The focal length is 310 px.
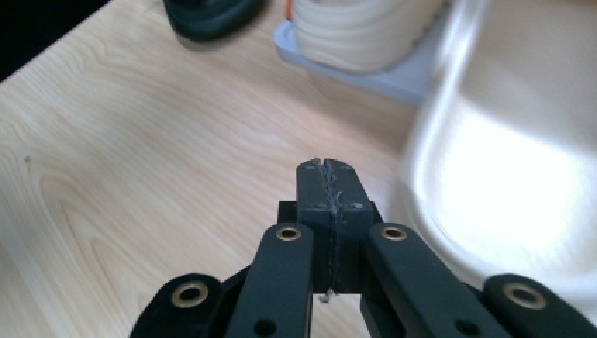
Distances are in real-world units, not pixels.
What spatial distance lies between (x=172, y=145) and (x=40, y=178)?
0.116 meters

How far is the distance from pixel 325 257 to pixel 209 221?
0.427 feet

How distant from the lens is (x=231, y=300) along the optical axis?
0.062m

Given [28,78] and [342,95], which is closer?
[342,95]

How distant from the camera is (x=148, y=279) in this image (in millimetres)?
182

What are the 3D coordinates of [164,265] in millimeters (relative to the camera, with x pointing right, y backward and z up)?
(-81, -185, -59)

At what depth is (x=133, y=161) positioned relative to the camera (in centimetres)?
23.2

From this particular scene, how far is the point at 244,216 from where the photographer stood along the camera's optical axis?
0.190 meters

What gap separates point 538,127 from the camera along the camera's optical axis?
0.171 m

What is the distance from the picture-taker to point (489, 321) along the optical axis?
4.7 cm

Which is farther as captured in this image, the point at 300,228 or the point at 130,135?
the point at 130,135

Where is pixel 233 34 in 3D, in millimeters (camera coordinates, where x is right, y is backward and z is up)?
(-61, -286, 126)

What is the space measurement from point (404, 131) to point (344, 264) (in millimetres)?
139

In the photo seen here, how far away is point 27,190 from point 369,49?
0.916 feet

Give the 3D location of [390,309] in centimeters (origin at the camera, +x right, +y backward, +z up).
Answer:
(2.0, -6.5, -3.0)

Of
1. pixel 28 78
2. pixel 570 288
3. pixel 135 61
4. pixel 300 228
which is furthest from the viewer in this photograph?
pixel 28 78

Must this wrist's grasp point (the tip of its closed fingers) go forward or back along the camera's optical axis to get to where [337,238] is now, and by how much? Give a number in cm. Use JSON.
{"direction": "back", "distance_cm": 3.5}

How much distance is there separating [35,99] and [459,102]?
377 mm

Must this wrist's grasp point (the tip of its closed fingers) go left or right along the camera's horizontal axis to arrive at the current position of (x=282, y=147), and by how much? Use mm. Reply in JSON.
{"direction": "left", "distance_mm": 19}

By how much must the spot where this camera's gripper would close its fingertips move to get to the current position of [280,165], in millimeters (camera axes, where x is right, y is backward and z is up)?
(-20, -90, 9)

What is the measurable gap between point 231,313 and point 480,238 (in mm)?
143

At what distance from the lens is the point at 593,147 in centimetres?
15.9

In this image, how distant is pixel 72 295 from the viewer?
187 millimetres

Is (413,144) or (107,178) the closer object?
(413,144)

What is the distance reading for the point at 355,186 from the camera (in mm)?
87

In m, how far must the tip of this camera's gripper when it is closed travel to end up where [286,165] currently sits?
0.091

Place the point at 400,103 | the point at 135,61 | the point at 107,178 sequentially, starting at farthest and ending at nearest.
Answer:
the point at 135,61, the point at 107,178, the point at 400,103
